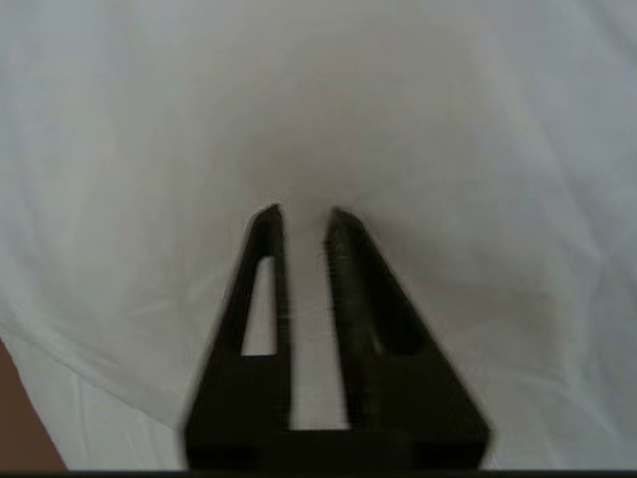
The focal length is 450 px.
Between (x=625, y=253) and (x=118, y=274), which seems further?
(x=118, y=274)

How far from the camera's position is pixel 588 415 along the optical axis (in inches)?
7.89

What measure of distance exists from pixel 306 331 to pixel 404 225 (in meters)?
0.070

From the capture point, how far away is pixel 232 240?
0.779 ft

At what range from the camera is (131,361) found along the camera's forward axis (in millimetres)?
297

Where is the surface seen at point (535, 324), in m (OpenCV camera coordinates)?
(0.088, 0.035, 0.191)

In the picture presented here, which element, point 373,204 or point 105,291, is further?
point 105,291

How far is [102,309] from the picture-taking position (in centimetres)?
30.0

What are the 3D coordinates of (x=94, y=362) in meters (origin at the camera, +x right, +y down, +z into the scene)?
(-0.167, 0.092, 0.314)

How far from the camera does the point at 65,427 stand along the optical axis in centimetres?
41.7

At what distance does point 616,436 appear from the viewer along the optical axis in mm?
200

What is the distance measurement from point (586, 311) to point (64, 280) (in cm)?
31.5

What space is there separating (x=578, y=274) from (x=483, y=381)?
0.060 m

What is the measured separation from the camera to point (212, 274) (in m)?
0.248

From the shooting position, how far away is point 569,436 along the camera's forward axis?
206 millimetres

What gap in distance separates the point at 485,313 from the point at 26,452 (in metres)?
1.342

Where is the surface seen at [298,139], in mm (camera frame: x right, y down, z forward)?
(-10, -46, 206)

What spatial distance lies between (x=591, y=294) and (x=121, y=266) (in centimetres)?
26.0

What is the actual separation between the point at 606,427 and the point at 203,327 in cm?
19.9

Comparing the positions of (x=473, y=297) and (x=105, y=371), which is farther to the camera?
(x=105, y=371)

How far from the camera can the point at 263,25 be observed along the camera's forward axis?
0.204 metres
